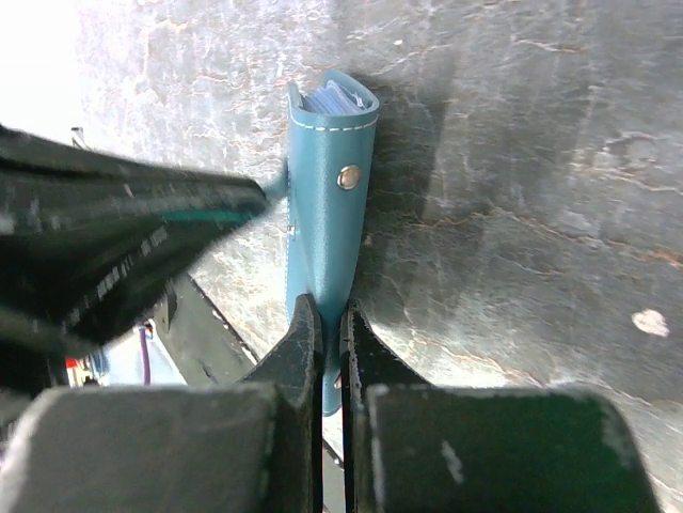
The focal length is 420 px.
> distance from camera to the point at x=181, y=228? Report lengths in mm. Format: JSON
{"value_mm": 139}
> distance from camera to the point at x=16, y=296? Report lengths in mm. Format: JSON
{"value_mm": 114}
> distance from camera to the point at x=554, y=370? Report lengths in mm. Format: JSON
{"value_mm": 122}
